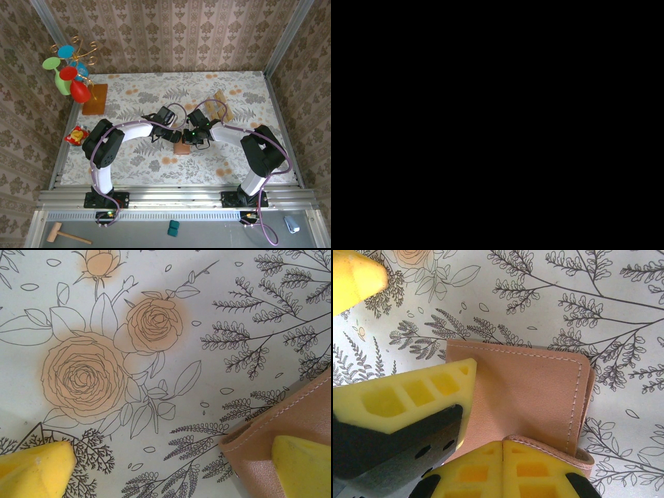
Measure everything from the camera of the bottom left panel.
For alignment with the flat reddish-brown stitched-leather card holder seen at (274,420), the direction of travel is right.
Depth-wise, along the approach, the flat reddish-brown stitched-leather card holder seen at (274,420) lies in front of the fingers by 0.7 cm.
